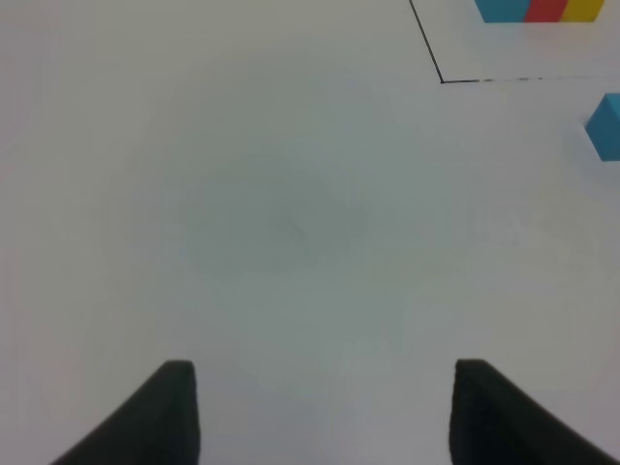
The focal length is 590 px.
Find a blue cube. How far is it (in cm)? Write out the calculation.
Pixel: (606, 127)
Edges: (602, 98), (602, 161)
Apparent span = 161 - 98 = 63 px
Real span: about 5.2 cm
Distance = focal length * real span / apparent span = 590 * 5.2 / 63 = 48.7 cm
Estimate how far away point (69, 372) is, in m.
0.360
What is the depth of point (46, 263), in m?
0.403
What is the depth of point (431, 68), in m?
0.560
